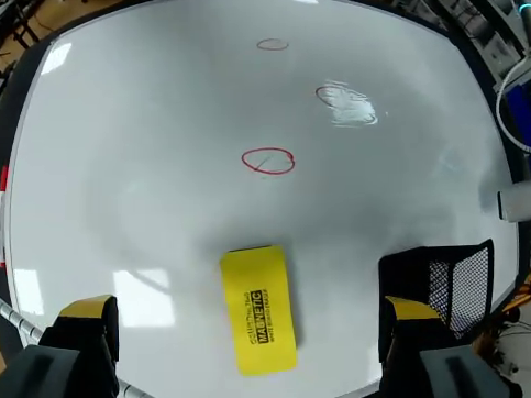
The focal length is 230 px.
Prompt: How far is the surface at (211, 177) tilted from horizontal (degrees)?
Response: 0

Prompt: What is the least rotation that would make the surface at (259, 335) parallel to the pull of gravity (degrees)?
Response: 89

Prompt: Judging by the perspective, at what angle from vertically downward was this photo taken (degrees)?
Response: 12

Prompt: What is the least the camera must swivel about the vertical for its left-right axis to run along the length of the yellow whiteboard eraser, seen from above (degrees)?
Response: 81

